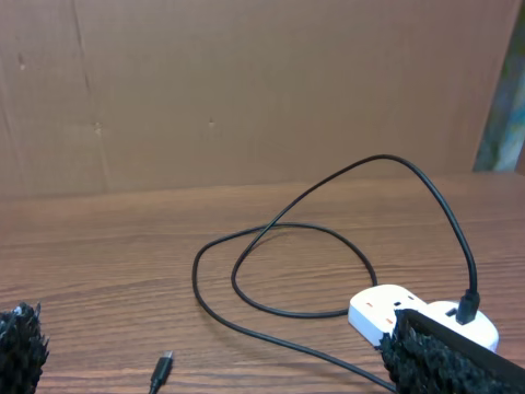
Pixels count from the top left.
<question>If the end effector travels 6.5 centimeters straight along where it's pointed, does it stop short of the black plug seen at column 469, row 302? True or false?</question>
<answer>True.</answer>
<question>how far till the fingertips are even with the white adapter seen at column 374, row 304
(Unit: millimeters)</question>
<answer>183 millimeters.</answer>
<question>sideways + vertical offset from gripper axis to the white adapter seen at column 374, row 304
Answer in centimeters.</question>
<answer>The sideways and vertical offset from the gripper's axis to the white adapter seen at column 374, row 304 is 13.9 centimeters to the right and 15.5 centimeters down.</answer>
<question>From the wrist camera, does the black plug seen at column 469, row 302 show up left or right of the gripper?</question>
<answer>Hmm, right.</answer>
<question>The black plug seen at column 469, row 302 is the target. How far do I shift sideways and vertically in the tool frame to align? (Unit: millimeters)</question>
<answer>Aligning the claw with the black plug seen at column 469, row 302 in the gripper's frame takes 176 millimeters to the right and 103 millimeters down.</answer>
